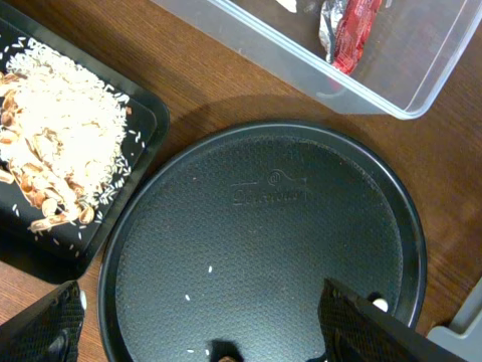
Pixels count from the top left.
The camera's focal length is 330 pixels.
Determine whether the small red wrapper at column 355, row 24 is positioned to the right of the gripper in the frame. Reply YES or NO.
YES.

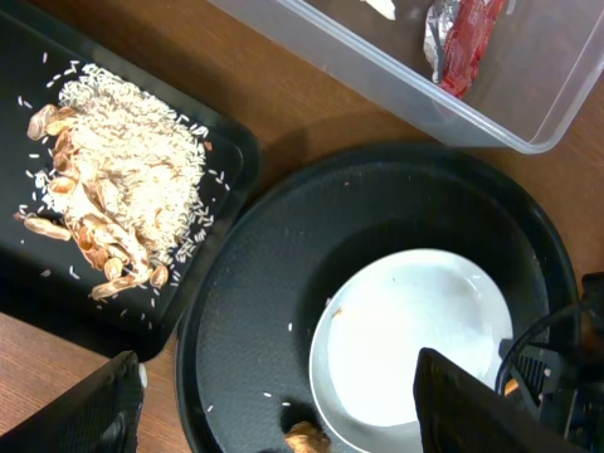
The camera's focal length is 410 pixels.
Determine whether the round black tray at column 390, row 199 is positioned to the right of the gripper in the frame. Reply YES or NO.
YES.

